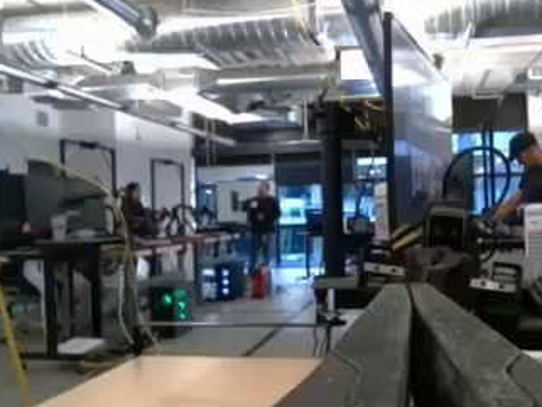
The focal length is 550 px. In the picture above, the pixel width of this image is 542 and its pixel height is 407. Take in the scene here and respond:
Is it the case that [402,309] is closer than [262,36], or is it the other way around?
[402,309]

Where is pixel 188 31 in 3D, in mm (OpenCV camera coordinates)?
(-649, -1401, 4653)

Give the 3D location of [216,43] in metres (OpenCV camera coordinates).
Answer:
(-0.436, -1.364, 4.826)

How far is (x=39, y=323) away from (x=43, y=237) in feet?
3.474

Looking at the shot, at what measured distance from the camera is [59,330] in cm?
436.1

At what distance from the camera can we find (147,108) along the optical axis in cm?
584.7

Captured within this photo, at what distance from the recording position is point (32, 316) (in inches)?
196.05

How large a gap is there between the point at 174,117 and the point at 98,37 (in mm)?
1305

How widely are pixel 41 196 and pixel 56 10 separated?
167.6cm

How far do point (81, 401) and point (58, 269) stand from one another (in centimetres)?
414.1

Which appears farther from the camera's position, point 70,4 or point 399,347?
point 70,4

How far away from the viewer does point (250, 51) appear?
4.976 m

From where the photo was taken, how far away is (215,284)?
572.2 centimetres

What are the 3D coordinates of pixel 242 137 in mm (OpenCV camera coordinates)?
(-281, -707, 6050)

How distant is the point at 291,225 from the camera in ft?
19.060

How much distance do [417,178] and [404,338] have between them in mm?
1143

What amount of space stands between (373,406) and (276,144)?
594.4 cm

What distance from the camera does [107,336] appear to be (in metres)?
4.386

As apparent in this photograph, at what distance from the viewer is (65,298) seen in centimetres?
440.1

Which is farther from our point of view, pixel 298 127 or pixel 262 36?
pixel 298 127

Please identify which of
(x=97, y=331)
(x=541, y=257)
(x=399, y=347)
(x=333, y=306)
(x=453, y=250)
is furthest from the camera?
(x=97, y=331)

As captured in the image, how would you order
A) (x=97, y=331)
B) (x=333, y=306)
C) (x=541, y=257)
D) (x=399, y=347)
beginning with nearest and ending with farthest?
(x=399, y=347) → (x=333, y=306) → (x=541, y=257) → (x=97, y=331)

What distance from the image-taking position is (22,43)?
15.974 ft
